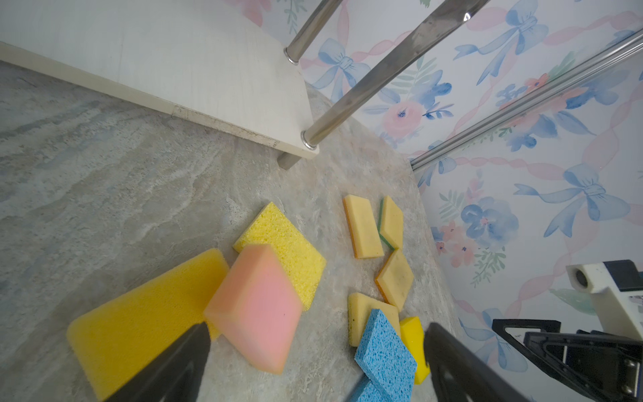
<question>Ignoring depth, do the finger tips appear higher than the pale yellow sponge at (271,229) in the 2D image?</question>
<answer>No.</answer>
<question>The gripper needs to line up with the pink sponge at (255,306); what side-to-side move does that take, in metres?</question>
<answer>Left 0.050 metres.</answer>
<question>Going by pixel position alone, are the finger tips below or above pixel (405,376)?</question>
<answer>Above.</answer>
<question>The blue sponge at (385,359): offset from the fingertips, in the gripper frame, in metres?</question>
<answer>Right 0.102 metres; down 0.240 metres; forward 0.134 metres.</answer>
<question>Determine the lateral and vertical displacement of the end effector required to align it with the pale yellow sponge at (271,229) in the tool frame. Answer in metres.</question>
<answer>Left 0.055 metres; down 0.068 metres.</answer>
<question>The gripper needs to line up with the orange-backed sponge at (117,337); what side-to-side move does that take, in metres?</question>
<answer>Left 0.139 metres.</answer>
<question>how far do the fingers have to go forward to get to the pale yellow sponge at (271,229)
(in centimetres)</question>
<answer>Around 18.7 centimetres.</answer>
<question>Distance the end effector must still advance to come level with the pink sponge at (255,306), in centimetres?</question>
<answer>Around 7.7 centimetres.</answer>
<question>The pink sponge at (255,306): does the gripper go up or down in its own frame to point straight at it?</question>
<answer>Down.</answer>
